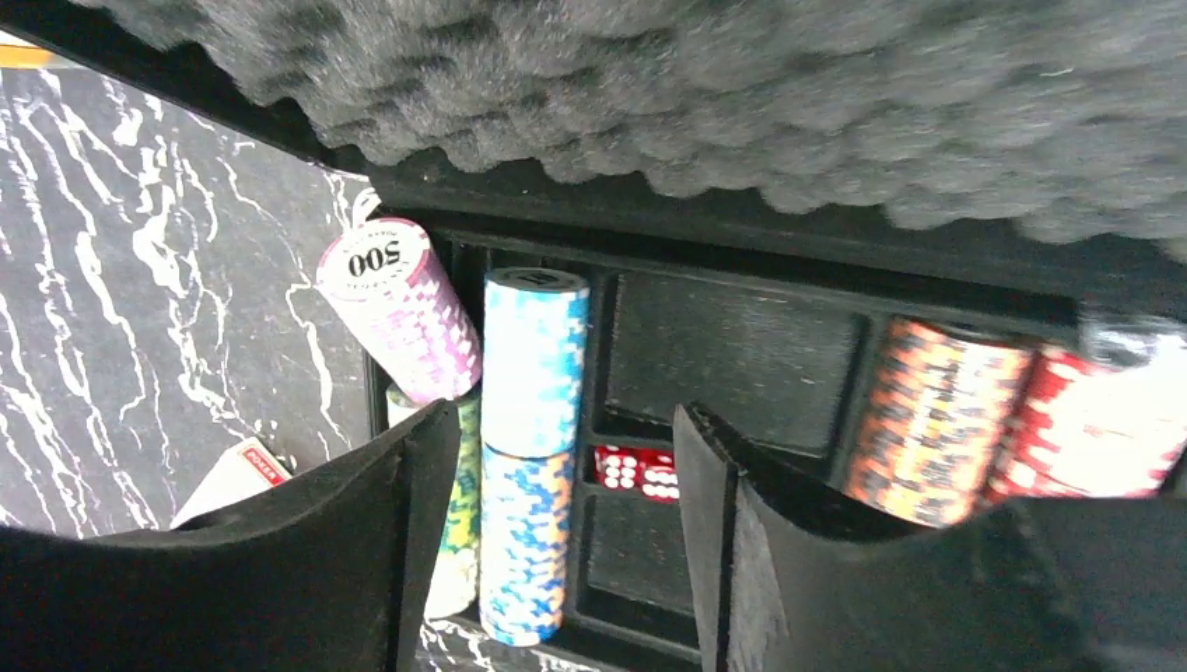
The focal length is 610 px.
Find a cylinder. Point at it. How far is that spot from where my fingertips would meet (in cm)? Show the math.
Where the fingertips would meet: at (562, 414), depth ≈ 14.9 cm
Cylinder: at (385, 287), depth ≈ 19.9 cm
Forward = object depth − fingertip depth = 19.9 − 14.9 = 5.0 cm
Right of the fingertips ≈ -6.1 cm
Down from the fingertips ≈ -3.6 cm
Distance = √(forward² + right² + down²) = √(5.0² + (-6.1)² + (-3.6)²) = 8.7 cm
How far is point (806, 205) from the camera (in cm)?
17.6
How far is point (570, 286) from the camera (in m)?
0.222
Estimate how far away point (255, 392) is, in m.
0.335
